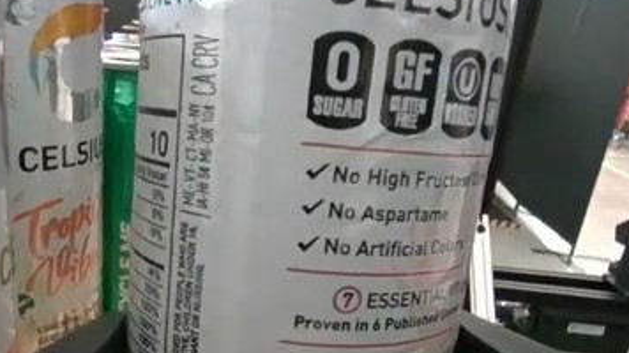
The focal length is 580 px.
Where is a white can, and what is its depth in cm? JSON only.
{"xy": [313, 217], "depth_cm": 7.3}
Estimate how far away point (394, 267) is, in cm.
7.7
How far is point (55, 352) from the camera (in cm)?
8.6
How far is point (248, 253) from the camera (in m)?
0.075
